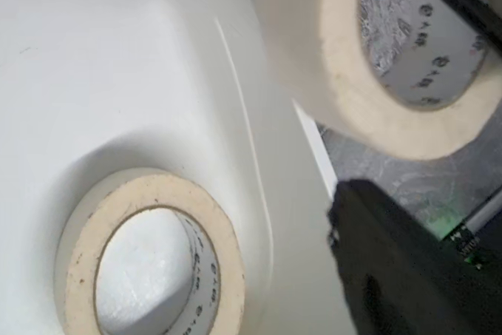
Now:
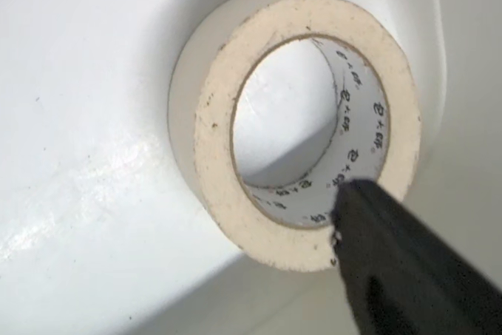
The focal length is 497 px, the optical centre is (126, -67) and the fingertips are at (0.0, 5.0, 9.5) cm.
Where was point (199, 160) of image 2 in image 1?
[68, 311]
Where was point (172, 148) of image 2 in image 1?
[56, 309]
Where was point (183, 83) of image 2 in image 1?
[64, 251]
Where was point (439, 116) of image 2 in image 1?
[269, 274]
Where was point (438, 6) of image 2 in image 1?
[260, 182]
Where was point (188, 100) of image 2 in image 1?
[64, 262]
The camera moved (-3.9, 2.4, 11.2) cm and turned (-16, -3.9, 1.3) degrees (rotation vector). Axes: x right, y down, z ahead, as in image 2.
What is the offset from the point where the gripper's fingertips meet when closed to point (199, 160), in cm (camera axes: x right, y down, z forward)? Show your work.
In image 1: (68, 311)
Lens distortion: small
Corrected for the turn = (68, 311) rotated by (16, 3.9, -1.3) degrees = (114, 126)
Disparity in x = 114 − 199 = -85 px
Pixels from centre = 114 − 126 = -12 px
Depth = (focal length × move right − pixels from centre × move ahead) / disparity = (497 × (-3.9) − (-12) × 11.2) / (-85) = (-1938.3 − (-134.4)) / (-85) = -1803.9 / (-85) = 21.2 cm
Right of the camera ≈ 3.1 cm
Down from the camera ≈ 9.1 cm
Offset = (right, down, depth) − fingertips = (3.1, 9.1, 21.2) − (0.0, 5.0, 9.5) = (3.1, 4.1, 11.7) cm
Between the fingers? no
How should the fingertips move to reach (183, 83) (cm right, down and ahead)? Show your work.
In image 1: (64, 251)
Lens distortion: small
Corrected for the turn = (64, 251) rotated by (16, 3.9, -1.3) degrees = (109, 81)
Disparity in x = 109 − 183 = -74 px
Pixels from centre = 109 − 126 = -17 px
Depth = (focal length × move right − pixels from centre × move ahead) / disparity = (497 × (-3.9) − (-17) × 11.2) / (-74) = (-1938.3 − (-190.4)) / (-74) = -1747.9 / (-74) = 23.6 cm
Right of the camera ≈ 2.7 cm
Down from the camera ≈ 6.7 cm
Offset = (right, down, depth) − fingertips = (2.7, 6.7, 23.6) − (0.0, 5.0, 9.5) = (2.7, 1.7, 14.1) cm
Between the fingers? no
